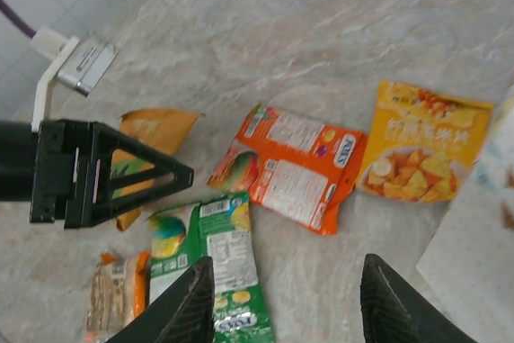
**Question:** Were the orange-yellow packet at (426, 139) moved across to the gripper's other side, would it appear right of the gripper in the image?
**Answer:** no

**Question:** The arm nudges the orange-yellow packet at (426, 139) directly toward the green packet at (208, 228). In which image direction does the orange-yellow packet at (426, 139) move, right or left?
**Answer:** left

